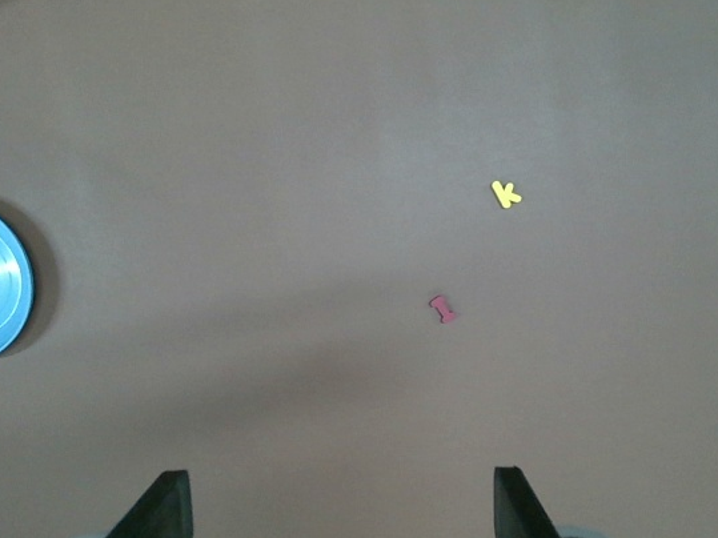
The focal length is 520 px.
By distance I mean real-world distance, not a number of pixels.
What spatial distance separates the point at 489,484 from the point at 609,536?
0.545ft

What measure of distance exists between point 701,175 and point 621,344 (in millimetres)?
211

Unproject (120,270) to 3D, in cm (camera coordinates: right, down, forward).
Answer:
(-28.0, 0.3, 61.3)

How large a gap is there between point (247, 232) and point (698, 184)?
0.518m

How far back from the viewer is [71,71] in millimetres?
595

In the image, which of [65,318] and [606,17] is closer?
[606,17]

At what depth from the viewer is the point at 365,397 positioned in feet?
2.008

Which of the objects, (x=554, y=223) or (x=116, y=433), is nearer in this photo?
(x=554, y=223)

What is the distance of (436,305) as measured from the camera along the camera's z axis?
0.596 meters

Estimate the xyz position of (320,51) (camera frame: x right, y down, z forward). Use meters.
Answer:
(-0.042, -0.241, 0.580)

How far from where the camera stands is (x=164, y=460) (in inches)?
24.88

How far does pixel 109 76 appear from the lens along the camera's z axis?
1.948 feet

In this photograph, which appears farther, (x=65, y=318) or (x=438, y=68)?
(x=65, y=318)

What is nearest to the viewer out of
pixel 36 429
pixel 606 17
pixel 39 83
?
pixel 606 17

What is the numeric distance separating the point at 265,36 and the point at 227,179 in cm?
16.3

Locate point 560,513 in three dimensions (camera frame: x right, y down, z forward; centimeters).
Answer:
(24.8, 30.2, 61.2)

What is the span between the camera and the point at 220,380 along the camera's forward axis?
619mm

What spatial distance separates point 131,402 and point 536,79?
1.986 feet

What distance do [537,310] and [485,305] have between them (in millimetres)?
61

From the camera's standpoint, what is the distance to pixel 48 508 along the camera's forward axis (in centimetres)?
64.5

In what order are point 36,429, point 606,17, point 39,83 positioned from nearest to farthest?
1. point 606,17
2. point 39,83
3. point 36,429

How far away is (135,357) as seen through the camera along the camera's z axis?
62.2 cm

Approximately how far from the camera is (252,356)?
2.016 ft
